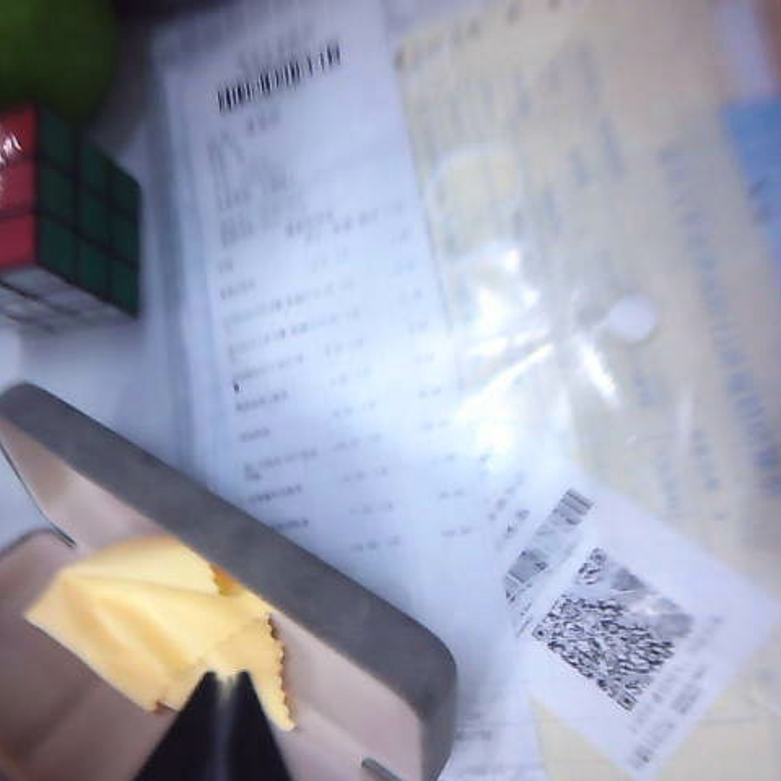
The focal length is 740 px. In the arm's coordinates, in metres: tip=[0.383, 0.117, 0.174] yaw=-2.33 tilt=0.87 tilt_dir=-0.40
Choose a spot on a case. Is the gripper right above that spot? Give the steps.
Case: at (254, 570)
Spot straight below the gripper: (400, 632)
Offset right in the image ≈ -0.035 m
Offset up in the image ≈ 0.014 m
Image right, in the arm's axes = (cos(yaw), sin(yaw)) = (cos(-2.33), sin(-2.33)) = (-0.688, -0.725)
Image up, in the arm's axes = (-sin(yaw), cos(yaw)) = (0.725, -0.688)
Move = offset right * image right + offset up * image up = -0.035 * (-0.688, -0.725) + 0.014 * (0.725, -0.688) = (0.034, 0.016) m
Goal = tip + move = (0.383, 0.117) + (0.034, 0.016) = (0.417, 0.133) m
Distance to move = sqrt(0.034^2 + 0.016^2) = 0.038 m
Lined up (within 0.02 m)? 0.038 >= 0.02, so no
